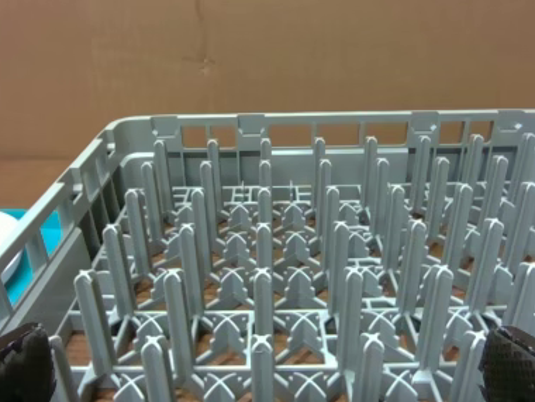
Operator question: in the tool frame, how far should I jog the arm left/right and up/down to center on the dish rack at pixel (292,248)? 0.8 inches right and 6.1 inches down.
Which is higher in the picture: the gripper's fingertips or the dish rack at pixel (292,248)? The dish rack at pixel (292,248).
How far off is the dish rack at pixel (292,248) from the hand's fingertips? About 12.5 inches.
